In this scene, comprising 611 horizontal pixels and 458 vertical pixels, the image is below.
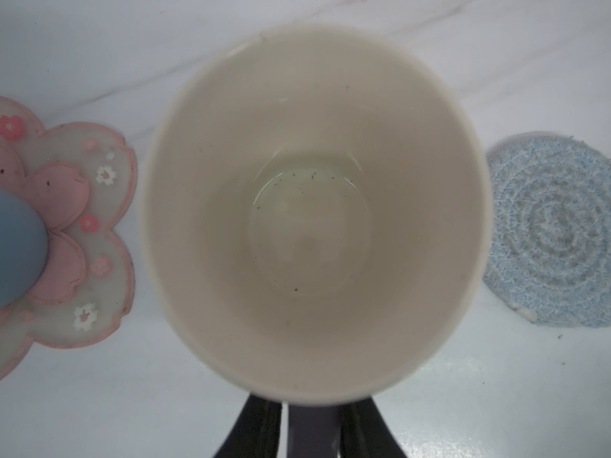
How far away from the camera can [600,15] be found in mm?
165

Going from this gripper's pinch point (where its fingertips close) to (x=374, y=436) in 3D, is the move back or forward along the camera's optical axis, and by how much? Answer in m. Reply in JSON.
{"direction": "back", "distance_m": 0.036}

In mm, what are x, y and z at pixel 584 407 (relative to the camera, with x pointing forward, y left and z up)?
(144, -157, -94)

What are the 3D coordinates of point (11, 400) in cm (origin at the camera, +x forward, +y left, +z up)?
(14.3, 15.7, -8.6)

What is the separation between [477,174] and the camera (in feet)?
0.201

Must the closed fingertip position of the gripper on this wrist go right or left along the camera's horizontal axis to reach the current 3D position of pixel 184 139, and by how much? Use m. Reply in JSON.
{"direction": "left", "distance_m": 0.035}

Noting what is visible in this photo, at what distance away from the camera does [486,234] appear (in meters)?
0.059

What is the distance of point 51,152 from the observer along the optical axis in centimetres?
15.3

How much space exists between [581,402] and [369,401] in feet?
0.536

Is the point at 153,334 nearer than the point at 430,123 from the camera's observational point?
No

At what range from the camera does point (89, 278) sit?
5.80 inches

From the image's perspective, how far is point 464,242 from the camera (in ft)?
0.209

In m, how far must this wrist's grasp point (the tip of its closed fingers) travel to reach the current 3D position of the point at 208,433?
0.089

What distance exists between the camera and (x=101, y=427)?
142 mm

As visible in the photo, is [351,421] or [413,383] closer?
[351,421]

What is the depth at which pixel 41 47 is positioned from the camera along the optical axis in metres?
0.160

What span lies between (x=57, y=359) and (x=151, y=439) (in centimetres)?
6.6

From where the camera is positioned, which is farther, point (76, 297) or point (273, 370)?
point (76, 297)

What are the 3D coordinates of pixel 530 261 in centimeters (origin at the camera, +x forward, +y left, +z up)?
(14.6, -13.0, -1.7)

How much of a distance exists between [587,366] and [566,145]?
0.121m

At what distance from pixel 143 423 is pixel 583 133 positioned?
0.304 m

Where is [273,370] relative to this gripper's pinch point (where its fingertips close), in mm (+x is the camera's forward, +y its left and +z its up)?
(-31, 10, 15)

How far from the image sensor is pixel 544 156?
5.96 inches

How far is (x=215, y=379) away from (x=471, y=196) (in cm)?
14.8

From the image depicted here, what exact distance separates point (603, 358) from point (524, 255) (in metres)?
0.071
